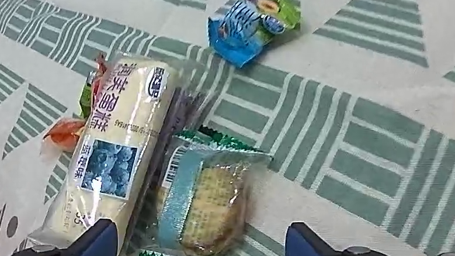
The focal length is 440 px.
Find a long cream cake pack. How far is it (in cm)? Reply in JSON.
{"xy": [114, 142], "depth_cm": 23.7}
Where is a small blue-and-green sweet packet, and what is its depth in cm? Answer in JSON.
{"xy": [254, 20], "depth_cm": 25.6}
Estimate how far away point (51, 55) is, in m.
0.409
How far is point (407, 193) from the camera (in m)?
0.189
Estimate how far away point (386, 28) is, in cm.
23.0
